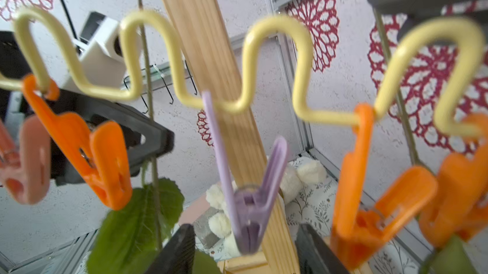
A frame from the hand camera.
From the fingertips, how far forward (along the gripper axis) is the orange clothespin seen at column 94, row 150? A rough figure will do.
About 15 millimeters, forward only.
Tell me how to nudge the arm so it's aiming right at the orange clothespin seen at column 94, row 150. A rough figure will do.
The offset is 73 millimeters to the left and 36 millimeters up.
